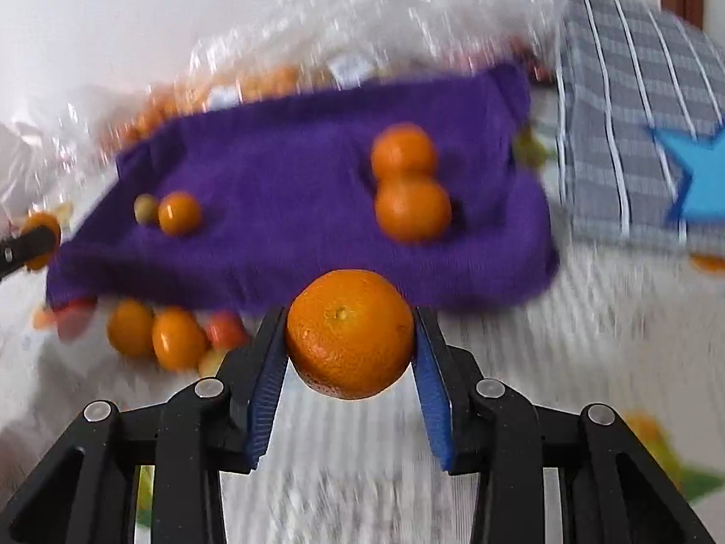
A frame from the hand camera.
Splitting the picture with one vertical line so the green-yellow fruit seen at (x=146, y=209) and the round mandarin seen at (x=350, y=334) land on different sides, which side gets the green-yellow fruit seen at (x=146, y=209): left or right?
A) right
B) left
B
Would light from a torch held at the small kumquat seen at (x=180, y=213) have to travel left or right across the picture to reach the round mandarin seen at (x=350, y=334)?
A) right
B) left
A
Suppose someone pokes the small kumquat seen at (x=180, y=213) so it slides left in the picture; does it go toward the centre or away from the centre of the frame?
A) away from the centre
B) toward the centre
A
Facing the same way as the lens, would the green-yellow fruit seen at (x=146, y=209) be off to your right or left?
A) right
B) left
B
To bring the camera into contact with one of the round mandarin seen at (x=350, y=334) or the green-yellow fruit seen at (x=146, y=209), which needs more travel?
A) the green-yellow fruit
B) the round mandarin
A
